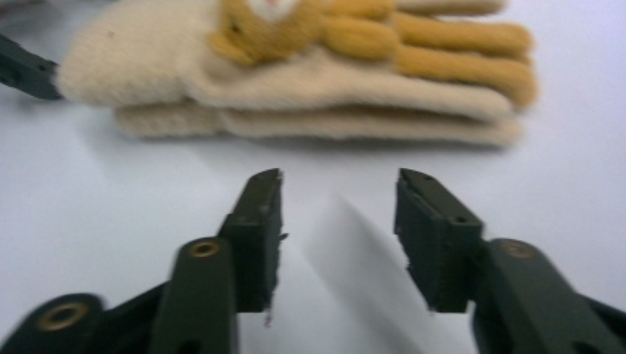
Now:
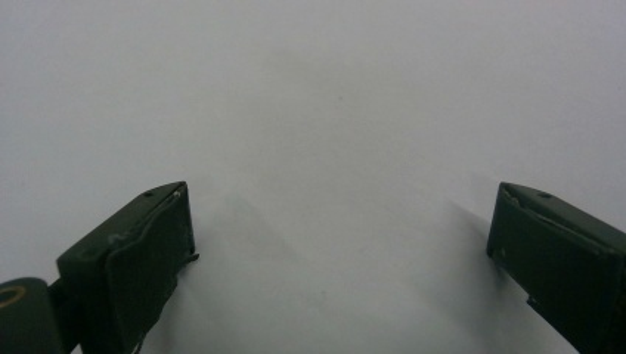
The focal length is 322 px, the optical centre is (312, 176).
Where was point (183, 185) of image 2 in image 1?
on the gripper
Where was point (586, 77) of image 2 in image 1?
out of view
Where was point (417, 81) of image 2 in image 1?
out of view
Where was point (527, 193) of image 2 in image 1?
on the gripper
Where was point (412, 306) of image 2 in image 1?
out of view
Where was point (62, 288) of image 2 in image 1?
on the gripper
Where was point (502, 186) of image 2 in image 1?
on the gripper
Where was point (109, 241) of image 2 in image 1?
on the gripper
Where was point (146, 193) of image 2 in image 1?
on the gripper
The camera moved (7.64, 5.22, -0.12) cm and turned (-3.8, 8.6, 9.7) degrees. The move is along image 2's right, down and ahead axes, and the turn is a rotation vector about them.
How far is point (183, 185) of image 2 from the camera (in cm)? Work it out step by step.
Same point in image 1: it moves with the camera, so can't triangulate
Depth by eye ≈ 8.2 cm
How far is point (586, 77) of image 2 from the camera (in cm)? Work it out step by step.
Same point in image 1: out of view, so can't triangulate
Depth by eye ≈ 13.3 cm
